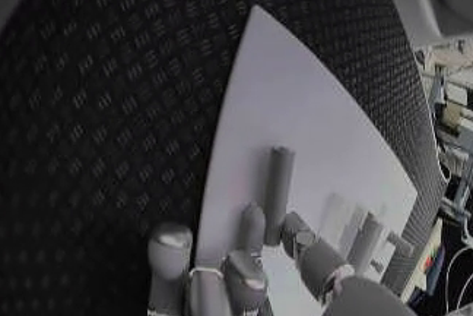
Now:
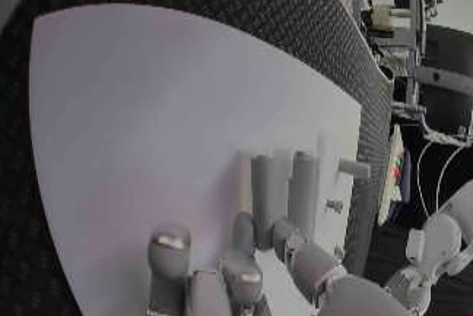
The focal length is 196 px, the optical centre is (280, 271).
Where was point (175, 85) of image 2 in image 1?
[316, 125]
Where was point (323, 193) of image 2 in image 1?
[370, 252]
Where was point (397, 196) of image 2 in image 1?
[423, 285]
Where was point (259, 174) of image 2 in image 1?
moved
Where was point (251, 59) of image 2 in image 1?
[360, 130]
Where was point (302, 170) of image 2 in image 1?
[369, 230]
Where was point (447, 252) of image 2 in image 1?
out of view
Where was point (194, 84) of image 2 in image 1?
[326, 131]
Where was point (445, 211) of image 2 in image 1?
[464, 312]
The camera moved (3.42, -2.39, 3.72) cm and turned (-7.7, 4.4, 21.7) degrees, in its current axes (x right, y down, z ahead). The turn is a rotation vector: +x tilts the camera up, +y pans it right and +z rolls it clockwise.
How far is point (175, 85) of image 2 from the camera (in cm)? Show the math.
In image 1: (316, 125)
Lens distortion: too large to triangulate
Depth by eye ≈ 7.4 cm
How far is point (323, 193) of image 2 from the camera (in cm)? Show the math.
In image 1: (370, 252)
Lens distortion: too large to triangulate
Depth by eye ≈ 22.8 cm
